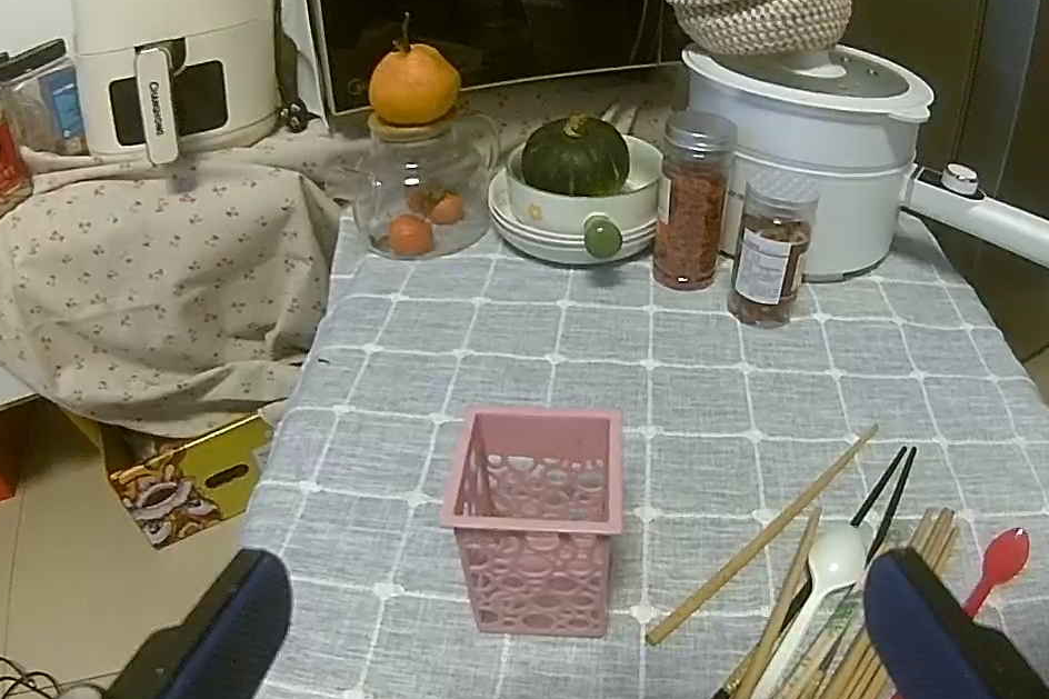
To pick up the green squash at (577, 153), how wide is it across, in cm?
It's about 9.7 cm across.

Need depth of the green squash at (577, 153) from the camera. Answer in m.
It's about 0.581 m away.

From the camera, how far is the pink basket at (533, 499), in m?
The camera is 0.361 m from the pink basket at (533, 499).

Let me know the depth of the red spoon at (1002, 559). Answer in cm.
The red spoon at (1002, 559) sits about 34.6 cm away.

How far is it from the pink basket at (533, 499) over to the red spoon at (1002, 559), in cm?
Estimated: 28.8 cm.

